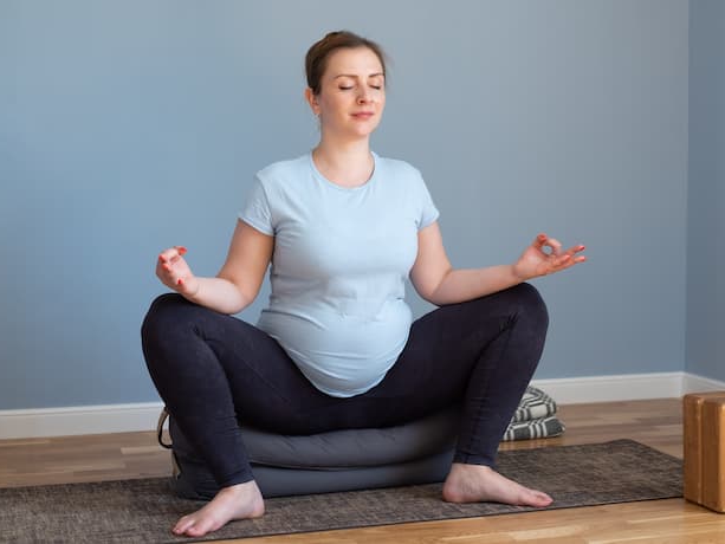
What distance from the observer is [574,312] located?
13.0 feet

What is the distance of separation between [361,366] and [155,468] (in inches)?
31.3

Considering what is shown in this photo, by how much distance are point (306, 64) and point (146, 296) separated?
1.22 meters

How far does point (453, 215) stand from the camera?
3816mm

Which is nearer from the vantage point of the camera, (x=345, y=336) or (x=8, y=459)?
(x=345, y=336)

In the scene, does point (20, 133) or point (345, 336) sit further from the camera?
point (20, 133)

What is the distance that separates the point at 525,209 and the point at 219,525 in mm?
1930

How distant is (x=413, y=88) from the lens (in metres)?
3.75

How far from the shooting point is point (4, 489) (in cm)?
274

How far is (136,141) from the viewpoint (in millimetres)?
3488

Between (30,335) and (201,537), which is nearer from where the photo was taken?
(201,537)

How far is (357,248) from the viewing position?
2490 millimetres

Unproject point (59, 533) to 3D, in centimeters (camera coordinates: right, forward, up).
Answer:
(-64, 234, -55)

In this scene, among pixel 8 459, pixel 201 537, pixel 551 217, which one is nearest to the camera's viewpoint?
pixel 201 537

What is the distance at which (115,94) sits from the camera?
345 cm

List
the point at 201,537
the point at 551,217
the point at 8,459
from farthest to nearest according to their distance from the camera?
the point at 551,217
the point at 8,459
the point at 201,537

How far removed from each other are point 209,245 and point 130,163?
0.36 metres

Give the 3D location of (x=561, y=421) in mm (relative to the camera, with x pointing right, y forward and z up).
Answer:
(641, 3584, -483)

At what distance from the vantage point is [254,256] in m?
2.55

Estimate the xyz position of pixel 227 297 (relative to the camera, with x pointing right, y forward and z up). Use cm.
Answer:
(-30, 246, -6)

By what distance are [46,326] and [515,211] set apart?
1.62 metres

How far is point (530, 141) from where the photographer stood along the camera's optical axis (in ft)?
12.7

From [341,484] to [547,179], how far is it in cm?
166
